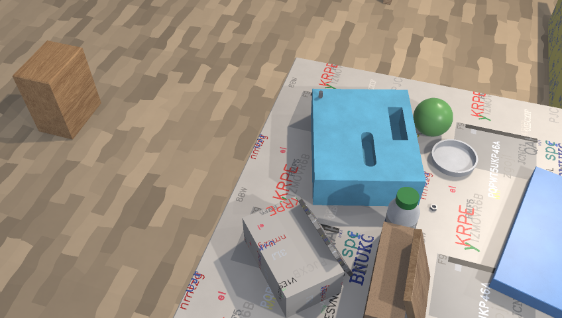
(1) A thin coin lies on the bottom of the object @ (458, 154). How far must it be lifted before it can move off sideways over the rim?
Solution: About 0.01 m
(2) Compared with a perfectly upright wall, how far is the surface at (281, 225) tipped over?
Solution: About 90 deg
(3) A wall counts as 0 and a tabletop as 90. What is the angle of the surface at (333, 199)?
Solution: About 0 deg
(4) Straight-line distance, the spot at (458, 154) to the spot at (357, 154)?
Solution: About 0.20 m
